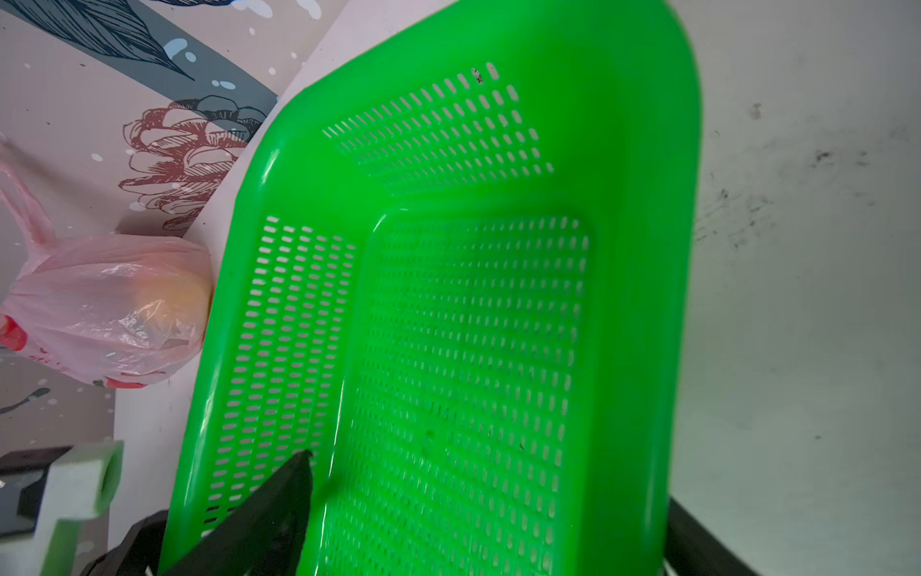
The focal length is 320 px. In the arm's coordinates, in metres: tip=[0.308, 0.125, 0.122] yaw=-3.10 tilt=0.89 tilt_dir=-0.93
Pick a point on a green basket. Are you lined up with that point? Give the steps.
Green basket: at (446, 327)
Spot straight below the gripper: (549, 424)
Error right in the picture ≈ -0.067 m
Error up in the picture ≈ 0.050 m
Picture right, in the arm's axes = (cos(yaw), sin(yaw)) = (cos(-3.10), sin(-3.10)) = (-0.999, -0.042)
Picture up, in the arm's axes = (-sin(yaw), cos(yaw)) = (0.042, -0.999)
Move = error right * picture right + error up * picture up = -0.067 * (-0.999, -0.042) + 0.050 * (0.042, -0.999) = (0.069, -0.047) m
Goal = tip + move = (0.308, 0.125) + (0.069, -0.047) = (0.377, 0.078) m
Length of the move = sqrt(0.069^2 + (-0.047)^2) = 0.083 m
Lined up (within 0.02 m)? 0.083 >= 0.02, so no
